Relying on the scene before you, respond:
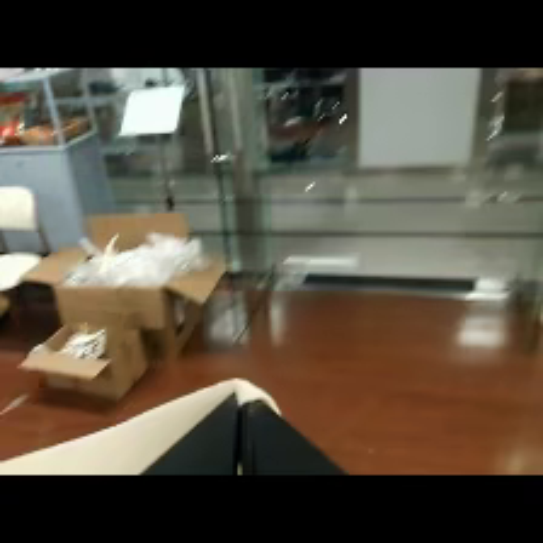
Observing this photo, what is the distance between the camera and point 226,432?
16.0 centimetres

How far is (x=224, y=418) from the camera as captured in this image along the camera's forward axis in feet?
0.564

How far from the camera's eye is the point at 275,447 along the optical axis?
14.8cm
